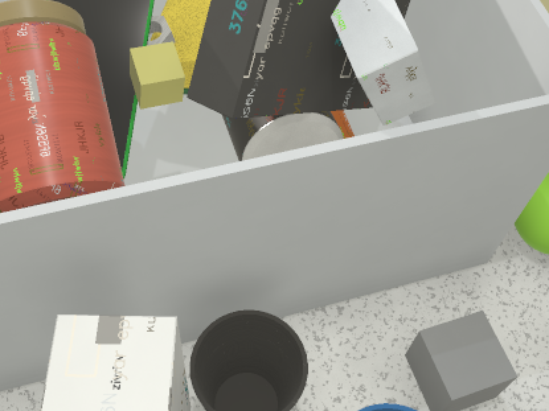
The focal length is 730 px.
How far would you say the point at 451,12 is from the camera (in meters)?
0.540

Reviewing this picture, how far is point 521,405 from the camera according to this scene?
0.539 metres

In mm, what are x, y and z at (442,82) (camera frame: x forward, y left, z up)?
(583, -136, 99)

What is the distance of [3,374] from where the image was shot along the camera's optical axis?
499 millimetres

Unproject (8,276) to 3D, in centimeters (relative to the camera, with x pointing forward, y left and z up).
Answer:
(38.9, 14.1, -3.8)

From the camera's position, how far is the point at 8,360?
0.481m

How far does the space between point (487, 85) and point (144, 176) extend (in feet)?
0.943

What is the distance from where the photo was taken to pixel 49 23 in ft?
1.347

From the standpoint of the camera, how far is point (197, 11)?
52.1 centimetres

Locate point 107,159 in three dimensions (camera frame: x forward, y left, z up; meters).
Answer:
(0.407, 0.094, 0.026)

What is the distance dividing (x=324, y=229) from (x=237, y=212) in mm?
73

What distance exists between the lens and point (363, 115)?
66.2 centimetres

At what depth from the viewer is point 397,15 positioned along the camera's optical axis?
1.423ft

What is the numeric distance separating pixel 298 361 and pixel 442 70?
10.36 inches

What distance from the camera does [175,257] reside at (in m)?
0.426
